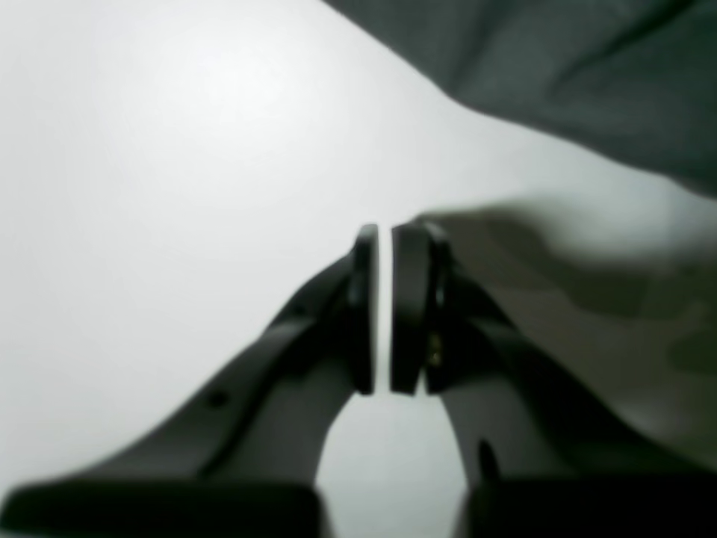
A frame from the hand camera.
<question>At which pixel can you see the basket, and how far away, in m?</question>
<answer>not in frame</answer>
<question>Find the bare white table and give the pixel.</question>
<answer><135, 186></answer>
